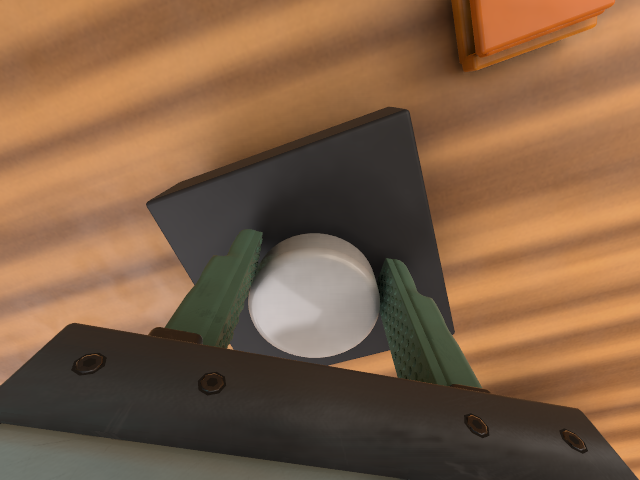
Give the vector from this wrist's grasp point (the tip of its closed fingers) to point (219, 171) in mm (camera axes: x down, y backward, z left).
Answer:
(-46, -8, 52)

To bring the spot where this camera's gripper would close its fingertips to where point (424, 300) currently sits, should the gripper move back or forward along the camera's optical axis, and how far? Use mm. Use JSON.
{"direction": "back", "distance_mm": 31}

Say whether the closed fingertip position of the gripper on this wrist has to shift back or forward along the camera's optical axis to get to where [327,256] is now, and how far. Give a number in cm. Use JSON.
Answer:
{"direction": "back", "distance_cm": 2.5}

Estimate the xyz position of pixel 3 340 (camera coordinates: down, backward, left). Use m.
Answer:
(0.086, -0.264, 0.270)

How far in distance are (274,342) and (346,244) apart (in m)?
0.057

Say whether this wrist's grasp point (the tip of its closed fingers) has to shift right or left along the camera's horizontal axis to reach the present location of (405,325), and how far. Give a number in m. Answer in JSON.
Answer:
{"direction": "right", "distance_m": 0.031}

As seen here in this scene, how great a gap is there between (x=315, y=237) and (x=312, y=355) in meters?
0.058

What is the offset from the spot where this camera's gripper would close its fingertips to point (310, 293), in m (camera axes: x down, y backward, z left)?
(0.012, 0.018, 0.004)

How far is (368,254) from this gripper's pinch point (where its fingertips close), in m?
0.026

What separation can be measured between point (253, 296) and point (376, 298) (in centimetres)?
5.4

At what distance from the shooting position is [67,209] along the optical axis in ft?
0.702

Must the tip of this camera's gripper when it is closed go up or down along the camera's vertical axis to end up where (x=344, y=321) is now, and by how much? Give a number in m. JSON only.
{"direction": "down", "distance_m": 0.026}

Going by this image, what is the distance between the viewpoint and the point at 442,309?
174 mm

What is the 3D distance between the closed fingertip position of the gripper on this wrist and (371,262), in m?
0.028

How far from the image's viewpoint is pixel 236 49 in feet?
0.568

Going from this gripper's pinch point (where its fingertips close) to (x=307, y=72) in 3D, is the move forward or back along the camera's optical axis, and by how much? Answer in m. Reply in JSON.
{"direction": "forward", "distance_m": 0.025}

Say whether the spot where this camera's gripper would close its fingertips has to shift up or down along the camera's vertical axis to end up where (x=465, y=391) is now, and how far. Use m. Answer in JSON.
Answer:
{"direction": "down", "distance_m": 0.022}

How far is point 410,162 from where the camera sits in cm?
14.0

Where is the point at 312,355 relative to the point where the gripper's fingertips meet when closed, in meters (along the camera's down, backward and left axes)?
(0.045, 0.003, 0.004)

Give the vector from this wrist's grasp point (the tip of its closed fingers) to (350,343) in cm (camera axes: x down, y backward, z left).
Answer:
(3.8, 0.7, -1.4)
